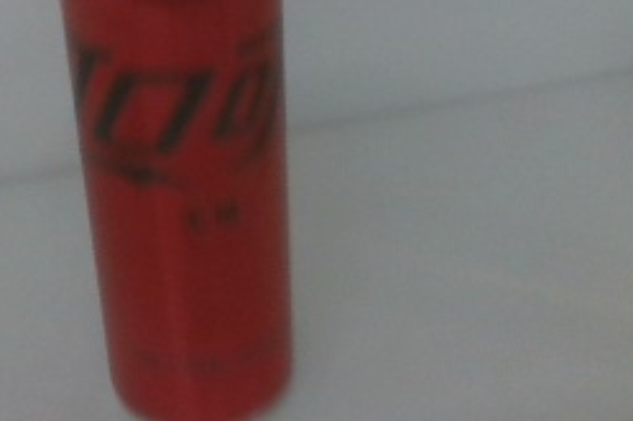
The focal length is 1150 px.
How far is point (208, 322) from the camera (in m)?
0.31
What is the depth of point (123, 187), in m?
0.29
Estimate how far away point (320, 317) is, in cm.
38.4
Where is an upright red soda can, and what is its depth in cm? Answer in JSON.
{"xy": [177, 151], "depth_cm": 27.9}
